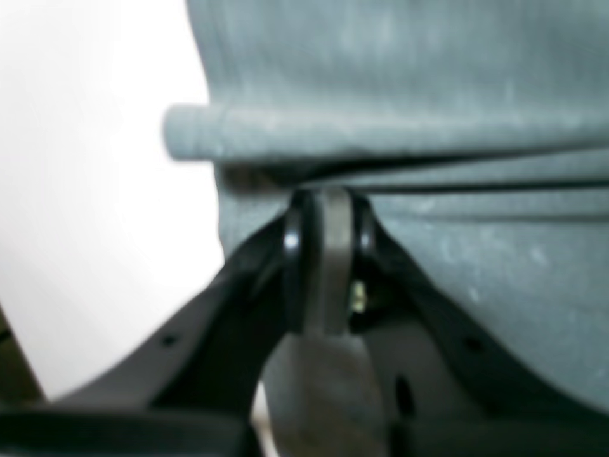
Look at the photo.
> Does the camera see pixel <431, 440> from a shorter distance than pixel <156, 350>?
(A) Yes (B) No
(A)
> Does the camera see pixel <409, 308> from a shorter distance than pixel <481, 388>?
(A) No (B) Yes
(A)
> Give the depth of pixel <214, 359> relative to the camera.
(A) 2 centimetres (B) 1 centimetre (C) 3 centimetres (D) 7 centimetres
(D)
